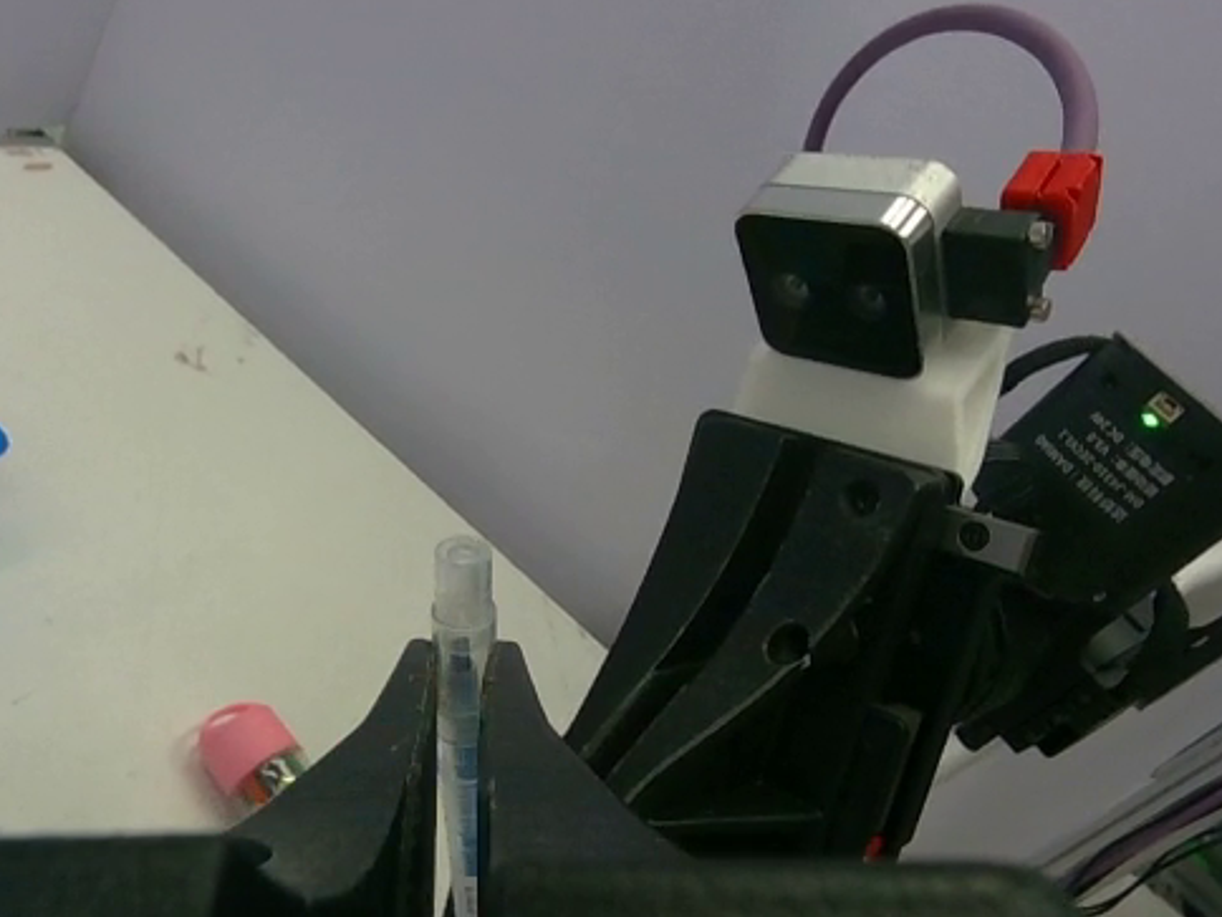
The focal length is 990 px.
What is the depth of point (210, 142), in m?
0.837
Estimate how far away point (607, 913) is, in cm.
3.2
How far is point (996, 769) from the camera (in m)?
0.752
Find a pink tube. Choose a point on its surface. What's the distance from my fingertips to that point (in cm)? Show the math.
Where the fingertips would meet: at (458, 713), depth ≈ 14.8 cm
Pink tube: at (251, 751), depth ≈ 47.8 cm
Ahead = object depth − fingertip depth = 47.8 − 14.8 = 33.0 cm
Right of the fingertips ≈ -11.9 cm
Down from the fingertips ≈ 7.3 cm
Straight-line distance = √(ahead² + right² + down²) = √(33.0² + (-11.9)² + 7.3²) = 35.8 cm
